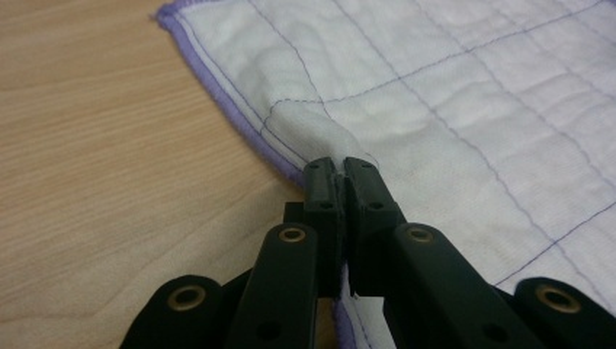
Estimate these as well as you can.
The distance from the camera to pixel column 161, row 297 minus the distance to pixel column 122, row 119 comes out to -75mm.
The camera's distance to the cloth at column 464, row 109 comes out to 154mm.
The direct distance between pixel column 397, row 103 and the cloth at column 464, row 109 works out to 34mm.
